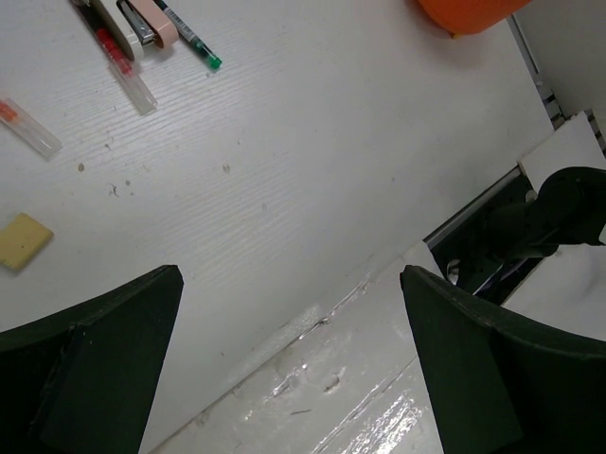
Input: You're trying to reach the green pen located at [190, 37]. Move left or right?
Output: Left
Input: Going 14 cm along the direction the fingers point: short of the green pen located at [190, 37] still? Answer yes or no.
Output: Yes
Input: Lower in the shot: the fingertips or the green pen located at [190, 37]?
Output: The fingertips
